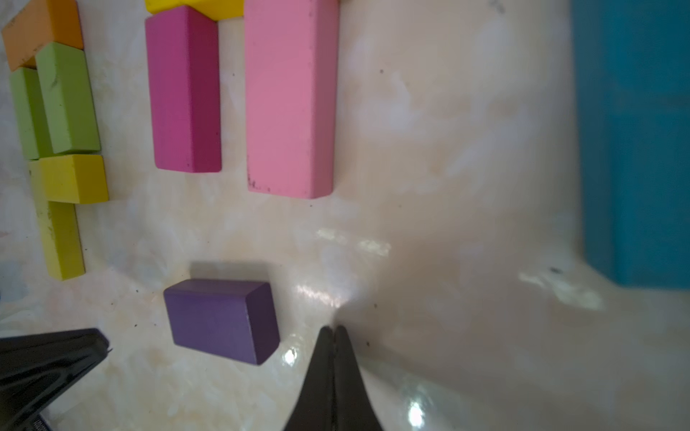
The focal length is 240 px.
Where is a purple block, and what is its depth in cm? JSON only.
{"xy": [221, 315], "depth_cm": 10.1}
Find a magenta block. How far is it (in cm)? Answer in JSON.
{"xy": [180, 32], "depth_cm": 9.6}
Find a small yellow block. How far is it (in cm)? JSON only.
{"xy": [73, 172], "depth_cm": 15.4}
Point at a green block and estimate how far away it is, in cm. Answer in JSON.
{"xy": [61, 60], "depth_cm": 14.8}
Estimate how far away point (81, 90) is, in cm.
15.6
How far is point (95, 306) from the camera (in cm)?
20.0
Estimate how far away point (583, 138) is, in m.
0.055
